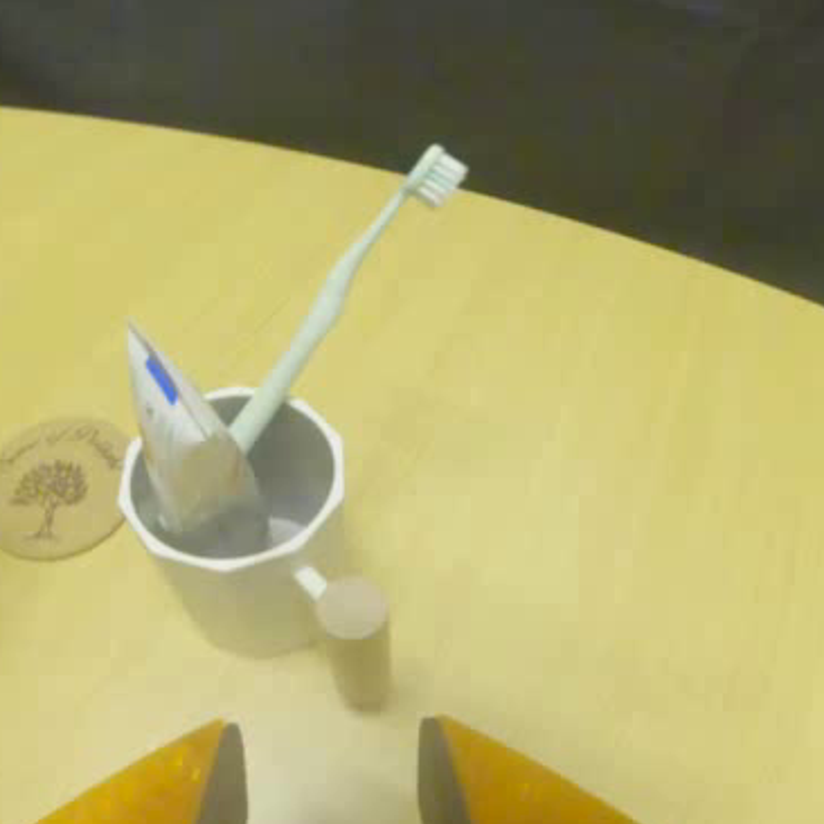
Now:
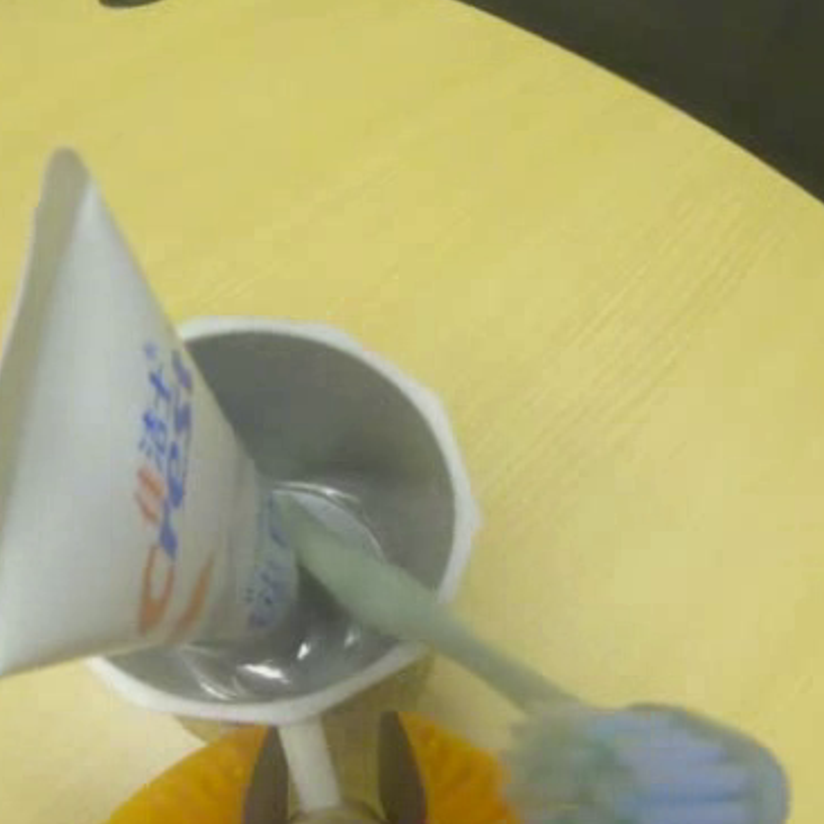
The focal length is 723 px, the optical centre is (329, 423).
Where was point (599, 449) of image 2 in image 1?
[269, 361]
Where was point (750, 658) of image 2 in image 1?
[413, 454]
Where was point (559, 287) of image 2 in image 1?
[233, 282]
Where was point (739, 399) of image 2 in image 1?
[371, 311]
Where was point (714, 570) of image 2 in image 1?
[367, 408]
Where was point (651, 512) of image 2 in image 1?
[311, 386]
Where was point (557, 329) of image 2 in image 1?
[233, 305]
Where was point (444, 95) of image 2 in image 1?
[154, 193]
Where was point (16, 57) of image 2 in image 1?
out of view
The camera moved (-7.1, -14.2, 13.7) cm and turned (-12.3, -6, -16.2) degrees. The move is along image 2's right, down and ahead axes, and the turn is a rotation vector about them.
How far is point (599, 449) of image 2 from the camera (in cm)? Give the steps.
Same point in image 1: (269, 361)
Lens distortion: too large to triangulate
Estimated depth ~ 26.5 cm
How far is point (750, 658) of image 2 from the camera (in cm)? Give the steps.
Same point in image 1: (413, 454)
Lens distortion: too large to triangulate
Estimated depth ~ 22.3 cm
